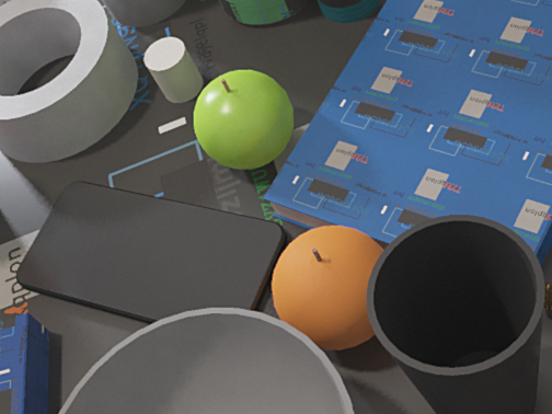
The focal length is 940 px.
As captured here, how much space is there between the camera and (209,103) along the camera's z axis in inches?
21.53

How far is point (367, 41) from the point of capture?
0.58 meters

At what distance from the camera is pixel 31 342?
0.53m

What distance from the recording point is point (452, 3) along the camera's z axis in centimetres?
57.8

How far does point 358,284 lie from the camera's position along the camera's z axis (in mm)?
457

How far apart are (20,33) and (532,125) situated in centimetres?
35.8

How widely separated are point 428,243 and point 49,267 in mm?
268

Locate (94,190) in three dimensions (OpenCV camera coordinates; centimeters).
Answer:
(-11.3, -1.1, 59.8)

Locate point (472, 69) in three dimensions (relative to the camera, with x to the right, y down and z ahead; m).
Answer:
(0.115, -0.081, 0.546)

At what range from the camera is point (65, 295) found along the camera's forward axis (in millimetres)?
561

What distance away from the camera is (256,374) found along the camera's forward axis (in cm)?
47.8

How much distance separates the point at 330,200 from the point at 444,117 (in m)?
0.08

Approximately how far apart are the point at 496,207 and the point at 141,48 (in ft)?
0.97

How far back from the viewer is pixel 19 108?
598mm
